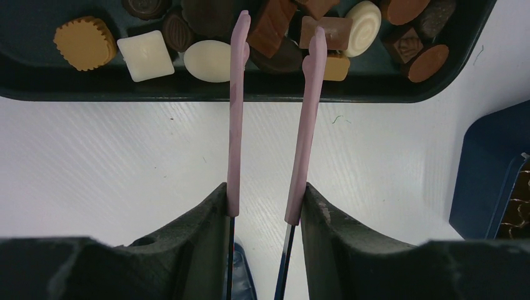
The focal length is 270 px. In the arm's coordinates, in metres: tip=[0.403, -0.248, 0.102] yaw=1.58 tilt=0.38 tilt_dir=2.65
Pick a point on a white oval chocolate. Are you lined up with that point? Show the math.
White oval chocolate: at (207, 56)
Where the gripper would land: (246, 118)
Offset right in the image ≈ -0.024 m
Offset up in the image ≈ 0.055 m
Image right, in the arm's axes = (cos(yaw), sin(yaw)) = (cos(1.58), sin(1.58)) = (-0.009, 1.000)
Image up, in the arm's axes = (-sin(yaw), cos(yaw)) = (-1.000, -0.009)
Move = offset right × image right + offset up × image up = -0.024 × (-0.009, 1.000) + 0.055 × (-1.000, -0.009) = (-0.055, -0.024) m
Target = tip + move = (0.403, -0.248) + (-0.055, -0.024) = (0.348, -0.272) m
Distance to move = √((-0.055)² + (-0.024)²) = 0.060 m
Lined up (within 0.02 m)? 0.060 ≥ 0.02, so no
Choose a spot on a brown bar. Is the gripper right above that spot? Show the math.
Brown bar: at (269, 26)
Where the gripper would land: (246, 118)
Offset right in the image ≈ 0.016 m
Offset up in the image ≈ 0.073 m
Image right, in the arm's axes = (cos(yaw), sin(yaw)) = (cos(1.58), sin(1.58)) = (-0.009, 1.000)
Image up, in the arm's axes = (-sin(yaw), cos(yaw)) = (-1.000, -0.009)
Move = offset right × image right + offset up × image up = 0.016 × (-0.009, 1.000) + 0.073 × (-1.000, -0.009) = (-0.073, 0.015) m
Target = tip + move = (0.403, -0.248) + (-0.073, 0.015) = (0.330, -0.233) m
Distance to move = √((-0.073)² + 0.015²) = 0.075 m
Lined up (within 0.02 m)? 0.075 ≥ 0.02, so no
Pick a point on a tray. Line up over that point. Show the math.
Tray: at (39, 78)
Where the gripper would land: (246, 118)
Offset right in the image ≈ -0.130 m
Offset up in the image ≈ 0.046 m
Image right, in the arm's axes = (cos(yaw), sin(yaw)) = (cos(1.58), sin(1.58)) = (-0.009, 1.000)
Image up, in the arm's axes = (-sin(yaw), cos(yaw)) = (-1.000, -0.009)
Move = offset right × image right + offset up × image up = -0.130 × (-0.009, 1.000) + 0.046 × (-1.000, -0.009) = (-0.045, -0.130) m
Target = tip + move = (0.403, -0.248) + (-0.045, -0.130) = (0.358, -0.378) m
Distance to move = √((-0.045)² + (-0.130)²) = 0.138 m
Already lined up (within 0.02 m)? 0.138 ≥ 0.02, so no
